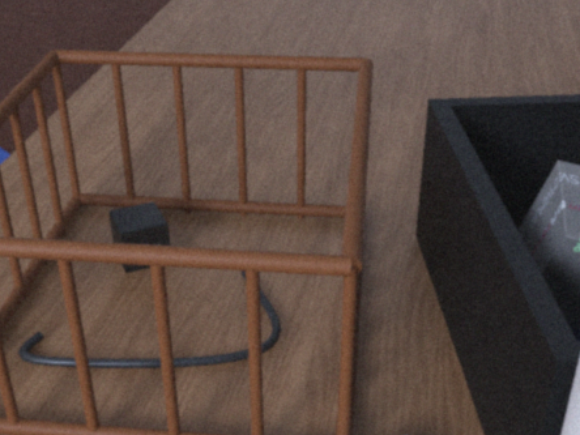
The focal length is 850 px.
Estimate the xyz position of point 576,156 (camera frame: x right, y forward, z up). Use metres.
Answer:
(0.218, 0.661, 0.046)

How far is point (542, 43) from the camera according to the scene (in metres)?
1.096

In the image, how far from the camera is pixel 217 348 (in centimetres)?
58.1

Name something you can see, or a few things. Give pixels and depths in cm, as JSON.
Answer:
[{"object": "cube", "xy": [139, 227], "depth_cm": 64.5}]

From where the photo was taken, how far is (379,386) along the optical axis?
549 mm

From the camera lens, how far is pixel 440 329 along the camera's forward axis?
59.9 cm

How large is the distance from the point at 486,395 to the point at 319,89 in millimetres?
538

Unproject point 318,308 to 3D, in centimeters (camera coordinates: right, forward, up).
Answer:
(2.0, 62.0, -6.7)

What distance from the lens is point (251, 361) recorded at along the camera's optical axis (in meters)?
0.457

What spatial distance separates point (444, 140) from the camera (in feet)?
1.950

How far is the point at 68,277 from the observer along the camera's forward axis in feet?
1.445

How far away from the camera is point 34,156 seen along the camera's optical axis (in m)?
0.834
